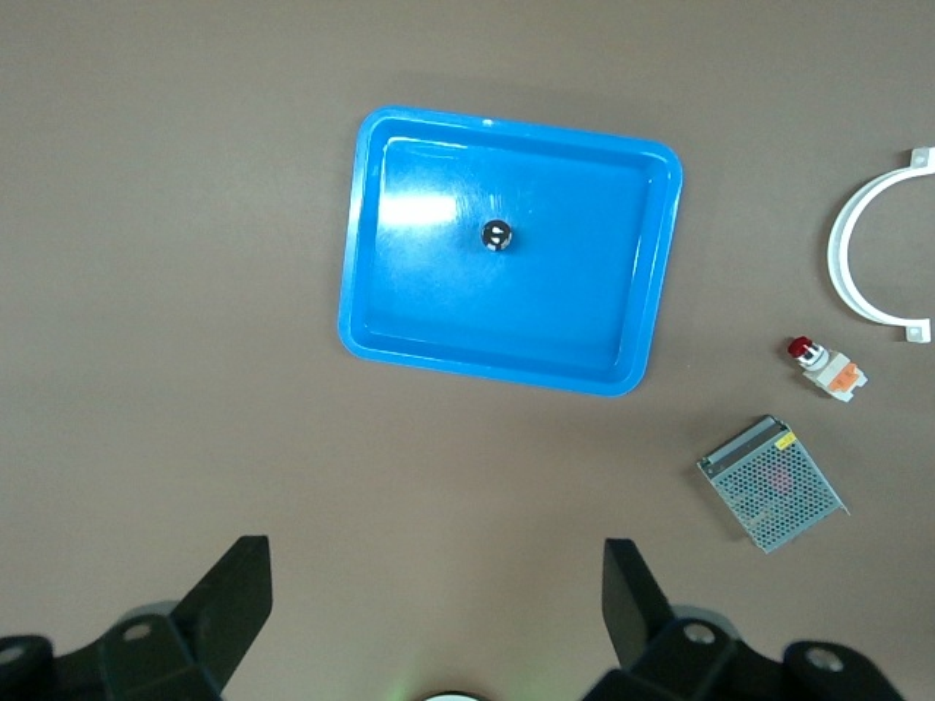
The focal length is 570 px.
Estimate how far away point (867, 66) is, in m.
0.566
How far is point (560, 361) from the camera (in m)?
0.630
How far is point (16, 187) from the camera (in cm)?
63.0
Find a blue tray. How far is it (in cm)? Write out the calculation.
Pixel: (374, 316)
Opposite edges: (346, 226), (665, 274)
Apparent size = sqrt((665 - 346)**2 + (274 - 226)**2) = 323 px
Physical size ~ 33.8 cm
Distance = focal length * physical size / apparent size = 570 * 33.8 / 323 = 59.6 cm
